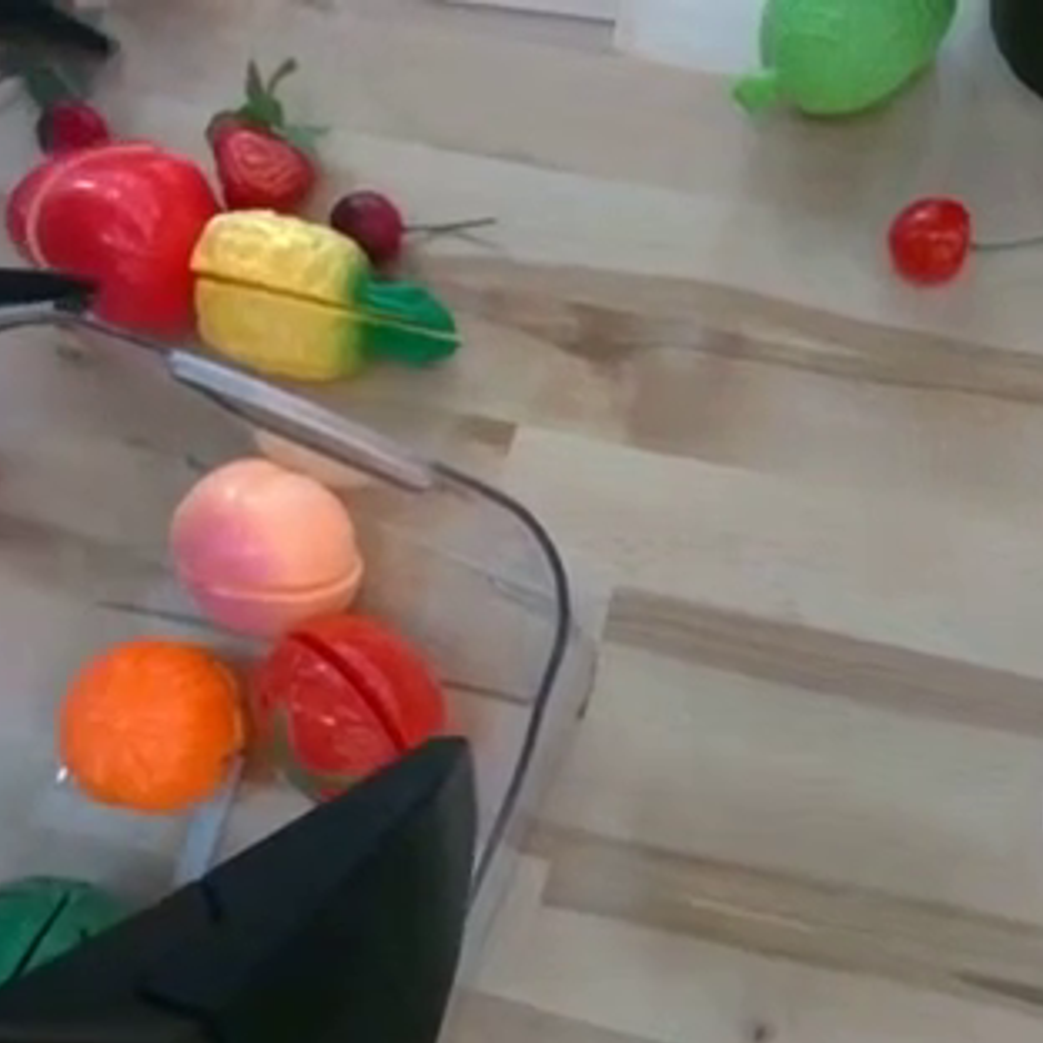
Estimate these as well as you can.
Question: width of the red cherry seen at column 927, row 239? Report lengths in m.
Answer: Just about 0.025 m.

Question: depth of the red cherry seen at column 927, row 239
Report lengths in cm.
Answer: Approximately 33.3 cm.

